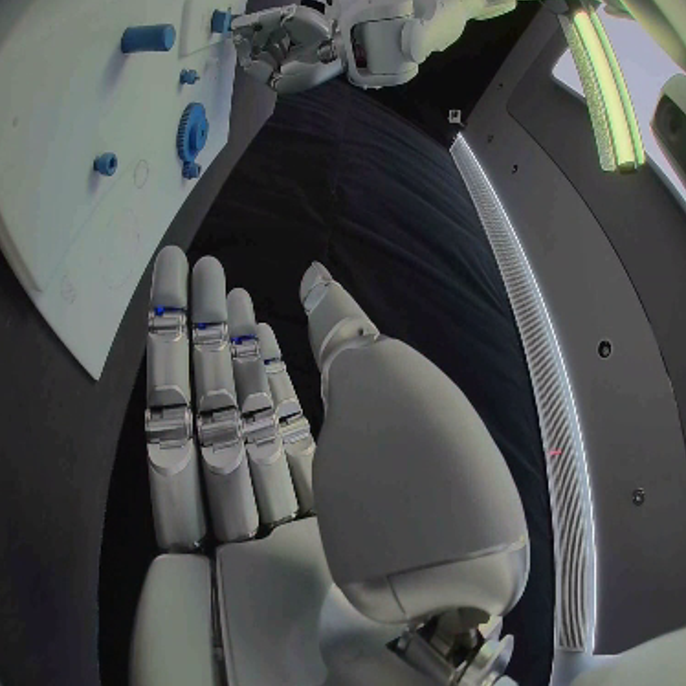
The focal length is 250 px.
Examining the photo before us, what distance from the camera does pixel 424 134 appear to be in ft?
7.973

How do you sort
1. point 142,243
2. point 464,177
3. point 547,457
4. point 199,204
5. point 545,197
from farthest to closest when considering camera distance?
point 464,177
point 545,197
point 547,457
point 199,204
point 142,243

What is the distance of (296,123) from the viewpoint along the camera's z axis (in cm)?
131.8

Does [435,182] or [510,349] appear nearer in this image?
[510,349]

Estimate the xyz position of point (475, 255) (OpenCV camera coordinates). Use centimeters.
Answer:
(91.3, -49.5, 154.9)

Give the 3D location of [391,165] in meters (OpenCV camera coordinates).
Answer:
(0.336, -0.991, 1.568)

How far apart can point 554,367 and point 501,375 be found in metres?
0.383

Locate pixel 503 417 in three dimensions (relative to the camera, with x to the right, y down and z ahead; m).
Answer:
(0.767, 0.270, 1.019)

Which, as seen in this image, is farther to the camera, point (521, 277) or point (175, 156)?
point (521, 277)

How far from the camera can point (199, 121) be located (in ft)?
0.760

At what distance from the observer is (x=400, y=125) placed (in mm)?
2170

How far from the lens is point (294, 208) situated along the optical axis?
38.25 inches

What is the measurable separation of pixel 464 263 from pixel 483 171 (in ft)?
4.365

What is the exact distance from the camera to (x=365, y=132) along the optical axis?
1.668 meters

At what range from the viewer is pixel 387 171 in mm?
1494

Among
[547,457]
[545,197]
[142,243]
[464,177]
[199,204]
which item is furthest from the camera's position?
[464,177]

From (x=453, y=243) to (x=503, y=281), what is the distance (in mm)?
509

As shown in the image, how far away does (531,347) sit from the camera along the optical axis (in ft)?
4.189

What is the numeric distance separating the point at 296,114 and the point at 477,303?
1476 mm

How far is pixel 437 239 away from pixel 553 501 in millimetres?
1344

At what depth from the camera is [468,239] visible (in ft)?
5.293

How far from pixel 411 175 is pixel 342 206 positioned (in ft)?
2.897

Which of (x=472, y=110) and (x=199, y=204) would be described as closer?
(x=199, y=204)
